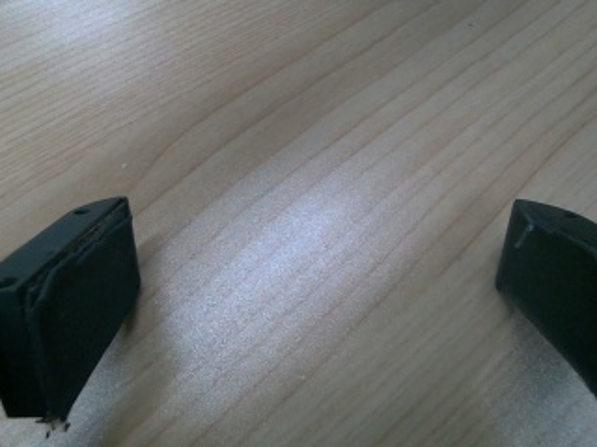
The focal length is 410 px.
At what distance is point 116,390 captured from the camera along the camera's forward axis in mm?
89

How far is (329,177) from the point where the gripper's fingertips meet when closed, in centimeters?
1.5

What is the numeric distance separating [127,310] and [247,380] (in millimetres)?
32

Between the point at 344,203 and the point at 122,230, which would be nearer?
the point at 122,230

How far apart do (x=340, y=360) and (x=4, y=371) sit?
6.4 cm

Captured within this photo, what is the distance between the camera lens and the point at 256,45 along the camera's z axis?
0.132 m

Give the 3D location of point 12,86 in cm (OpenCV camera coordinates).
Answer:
(-8.8, -4.2, 12.2)

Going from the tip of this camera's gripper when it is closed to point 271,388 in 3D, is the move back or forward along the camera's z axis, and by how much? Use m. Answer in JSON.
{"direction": "back", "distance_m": 0.021}

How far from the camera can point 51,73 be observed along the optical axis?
0.124 m

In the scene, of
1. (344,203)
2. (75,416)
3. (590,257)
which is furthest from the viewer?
(344,203)

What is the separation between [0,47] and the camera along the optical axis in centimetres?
12.8

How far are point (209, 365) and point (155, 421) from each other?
16mm

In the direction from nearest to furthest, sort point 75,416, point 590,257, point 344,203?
point 590,257
point 75,416
point 344,203

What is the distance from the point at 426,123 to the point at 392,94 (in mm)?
14

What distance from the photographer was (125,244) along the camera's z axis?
8.4 cm

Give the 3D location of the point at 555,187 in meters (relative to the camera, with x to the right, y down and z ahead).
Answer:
(0.072, -0.010, 0.114)

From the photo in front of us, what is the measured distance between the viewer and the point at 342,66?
129 millimetres

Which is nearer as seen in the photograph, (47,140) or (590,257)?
(590,257)

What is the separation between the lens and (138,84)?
4.86 inches

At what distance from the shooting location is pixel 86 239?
0.072 m

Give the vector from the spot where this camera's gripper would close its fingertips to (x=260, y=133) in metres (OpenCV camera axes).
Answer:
(-0.019, -0.028, 0.006)

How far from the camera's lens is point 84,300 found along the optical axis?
70 mm

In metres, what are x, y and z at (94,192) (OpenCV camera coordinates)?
(-0.055, -0.008, 0.108)

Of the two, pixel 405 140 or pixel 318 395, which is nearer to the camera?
pixel 318 395

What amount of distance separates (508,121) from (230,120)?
0.084 meters

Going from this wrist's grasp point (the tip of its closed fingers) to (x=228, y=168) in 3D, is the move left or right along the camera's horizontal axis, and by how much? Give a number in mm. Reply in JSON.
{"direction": "left", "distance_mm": 28}

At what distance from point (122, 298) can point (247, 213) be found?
3.8cm
